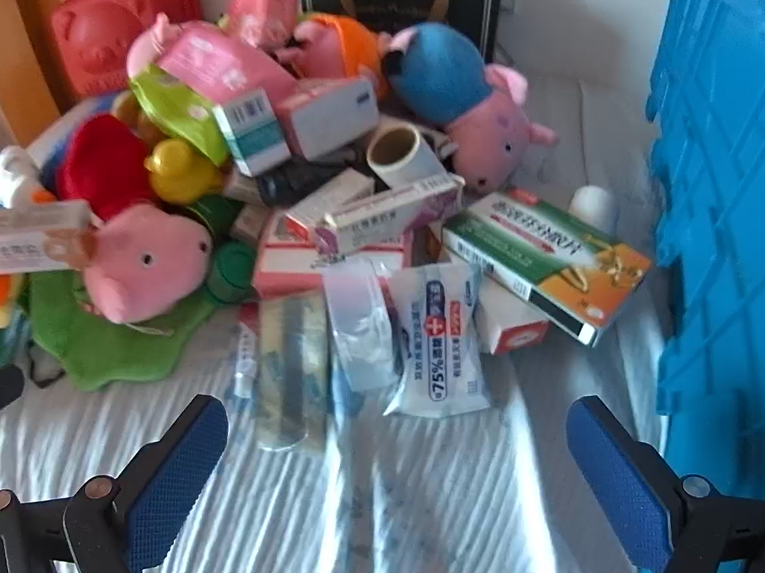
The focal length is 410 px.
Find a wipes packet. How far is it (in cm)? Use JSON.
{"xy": [432, 296], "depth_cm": 25.6}
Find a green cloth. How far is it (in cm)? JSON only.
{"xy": [98, 351], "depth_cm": 27.4}
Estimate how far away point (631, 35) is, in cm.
49.1
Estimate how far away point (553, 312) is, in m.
0.25
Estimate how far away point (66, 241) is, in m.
0.22
